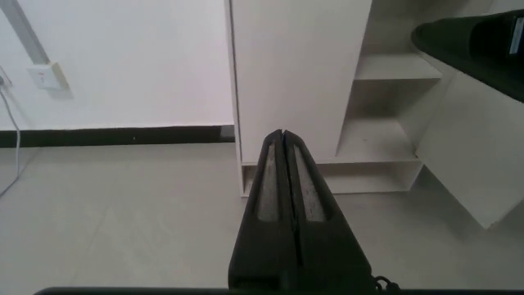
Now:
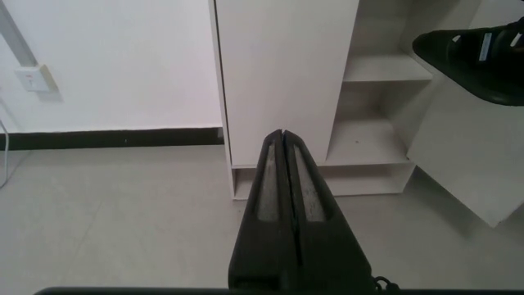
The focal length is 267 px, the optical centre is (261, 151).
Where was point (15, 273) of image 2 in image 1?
[29, 267]
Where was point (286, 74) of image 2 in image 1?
[298, 73]
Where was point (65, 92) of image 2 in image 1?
[75, 89]
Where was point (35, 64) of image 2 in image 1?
[47, 62]
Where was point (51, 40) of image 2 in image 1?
[64, 38]
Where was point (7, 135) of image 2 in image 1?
[19, 132]
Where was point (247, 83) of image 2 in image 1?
[260, 80]
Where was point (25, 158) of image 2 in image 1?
[36, 155]
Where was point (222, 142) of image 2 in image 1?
[232, 140]
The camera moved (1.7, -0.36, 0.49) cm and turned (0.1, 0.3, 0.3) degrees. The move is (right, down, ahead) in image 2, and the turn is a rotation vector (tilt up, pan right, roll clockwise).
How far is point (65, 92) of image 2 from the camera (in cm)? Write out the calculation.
In image 1: (75, 89)
Lens distortion: small
Without the rotation = (75, 89) rotated by (-0.1, -0.3, -0.3) degrees = (73, 90)
Parallax in x = 73 − 65 = 8 px, too small to triangulate
Depth by eye ≈ 62.8 cm
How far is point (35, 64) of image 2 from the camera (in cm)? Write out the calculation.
In image 1: (47, 62)
Lens distortion: small
Without the rotation = (47, 62) rotated by (-0.1, -0.3, -0.3) degrees = (44, 63)
Parallax in x = 44 − 35 = 9 px, too small to triangulate
Depth by eye ≈ 58.3 cm
